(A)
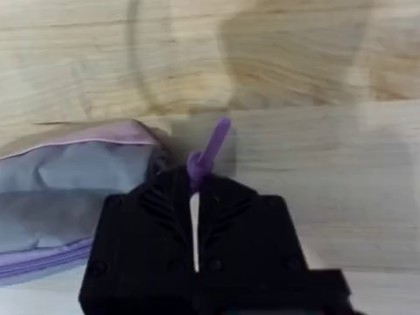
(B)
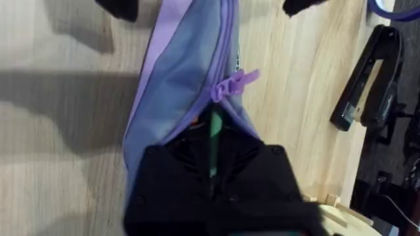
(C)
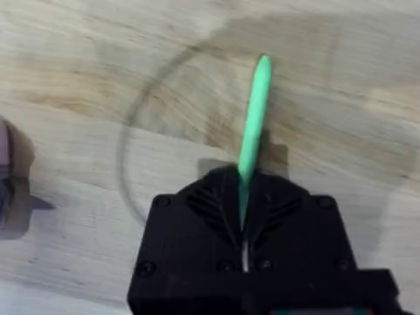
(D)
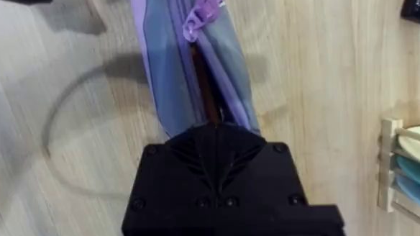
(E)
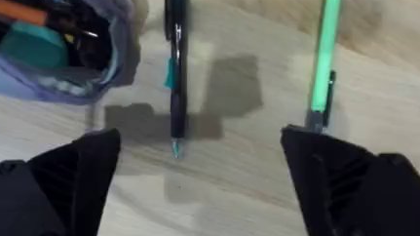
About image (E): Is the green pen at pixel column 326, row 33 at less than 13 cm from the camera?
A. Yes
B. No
B.
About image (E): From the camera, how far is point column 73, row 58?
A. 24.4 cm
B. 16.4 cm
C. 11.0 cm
A.
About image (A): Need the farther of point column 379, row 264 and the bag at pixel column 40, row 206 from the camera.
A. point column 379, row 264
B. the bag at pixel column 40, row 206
A.
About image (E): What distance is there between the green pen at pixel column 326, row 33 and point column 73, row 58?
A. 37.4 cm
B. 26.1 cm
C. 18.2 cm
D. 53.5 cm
C.
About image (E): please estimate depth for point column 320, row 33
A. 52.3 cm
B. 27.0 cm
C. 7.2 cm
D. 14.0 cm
B.
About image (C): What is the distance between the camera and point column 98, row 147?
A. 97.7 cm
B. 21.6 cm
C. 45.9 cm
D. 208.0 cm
B.
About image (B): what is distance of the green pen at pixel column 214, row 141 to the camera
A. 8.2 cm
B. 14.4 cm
B.
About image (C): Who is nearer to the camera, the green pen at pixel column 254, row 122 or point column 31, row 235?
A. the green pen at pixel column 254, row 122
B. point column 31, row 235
A.
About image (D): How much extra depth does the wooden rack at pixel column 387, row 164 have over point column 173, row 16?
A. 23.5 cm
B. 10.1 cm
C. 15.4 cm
C.
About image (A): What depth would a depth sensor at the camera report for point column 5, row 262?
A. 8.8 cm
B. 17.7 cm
B.
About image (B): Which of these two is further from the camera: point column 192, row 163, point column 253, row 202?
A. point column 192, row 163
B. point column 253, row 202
A.
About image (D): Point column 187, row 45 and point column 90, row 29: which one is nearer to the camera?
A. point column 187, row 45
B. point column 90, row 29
A.
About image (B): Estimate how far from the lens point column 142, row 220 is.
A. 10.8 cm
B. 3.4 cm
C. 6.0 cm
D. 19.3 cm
A.
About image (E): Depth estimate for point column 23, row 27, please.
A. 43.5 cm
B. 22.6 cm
B.
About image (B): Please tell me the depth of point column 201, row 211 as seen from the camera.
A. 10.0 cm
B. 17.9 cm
A.
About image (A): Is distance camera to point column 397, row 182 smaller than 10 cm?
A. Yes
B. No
B.
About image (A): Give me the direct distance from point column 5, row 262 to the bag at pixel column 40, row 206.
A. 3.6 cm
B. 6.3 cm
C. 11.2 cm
A.
